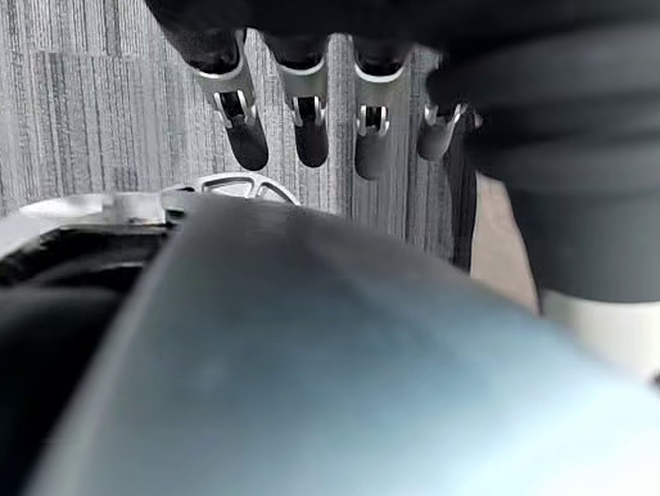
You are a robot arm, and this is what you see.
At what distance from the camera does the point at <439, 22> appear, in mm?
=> 55
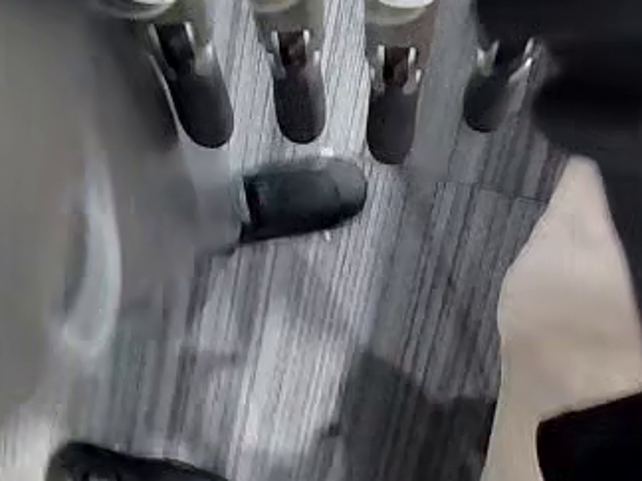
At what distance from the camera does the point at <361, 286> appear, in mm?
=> 635
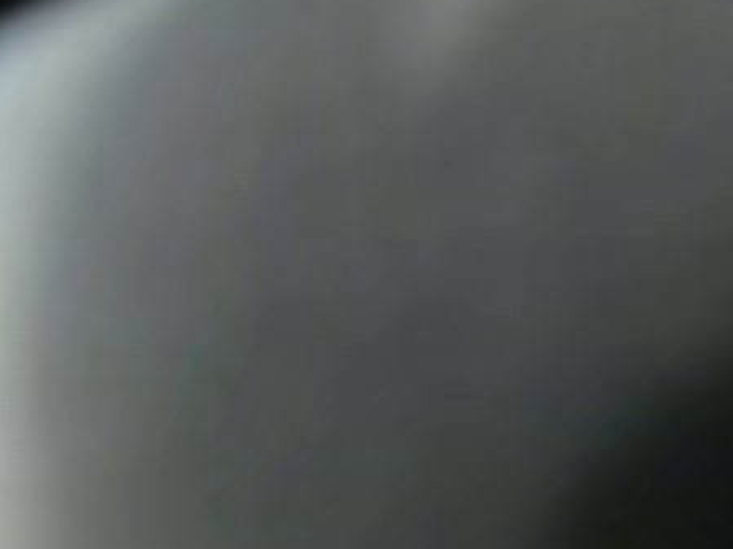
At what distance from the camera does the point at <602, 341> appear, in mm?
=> 62
